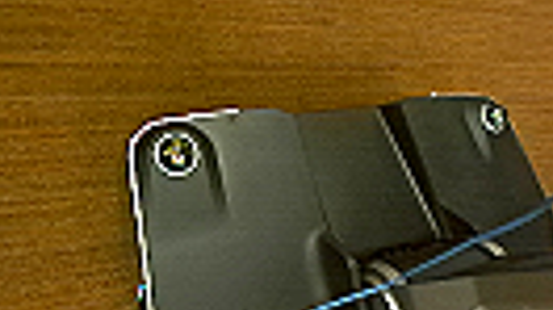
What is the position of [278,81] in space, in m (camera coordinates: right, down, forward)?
(0.006, -0.164, 0.860)

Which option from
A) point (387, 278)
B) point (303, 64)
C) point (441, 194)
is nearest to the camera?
point (387, 278)

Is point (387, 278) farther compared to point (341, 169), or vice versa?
point (341, 169)

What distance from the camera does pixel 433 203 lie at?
55.7 centimetres

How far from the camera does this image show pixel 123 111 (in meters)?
0.770

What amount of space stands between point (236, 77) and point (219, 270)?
0.507 m

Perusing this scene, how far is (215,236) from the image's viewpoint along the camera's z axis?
1.477 feet

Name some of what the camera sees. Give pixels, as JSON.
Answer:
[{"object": "blue cable", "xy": [467, 249]}]

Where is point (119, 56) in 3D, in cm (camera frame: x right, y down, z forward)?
(-31.4, -19.7, 79.7)

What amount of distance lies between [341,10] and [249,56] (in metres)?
0.271

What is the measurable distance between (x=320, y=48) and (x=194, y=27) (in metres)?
0.287

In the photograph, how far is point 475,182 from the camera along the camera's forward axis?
58.8 cm

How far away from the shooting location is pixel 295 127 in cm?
53.8

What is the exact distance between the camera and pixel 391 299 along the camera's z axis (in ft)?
1.224

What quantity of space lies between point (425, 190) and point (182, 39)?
0.587m

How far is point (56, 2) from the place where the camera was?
0.796 metres

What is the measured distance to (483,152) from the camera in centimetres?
61.9

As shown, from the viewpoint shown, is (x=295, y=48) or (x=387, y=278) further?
(x=295, y=48)
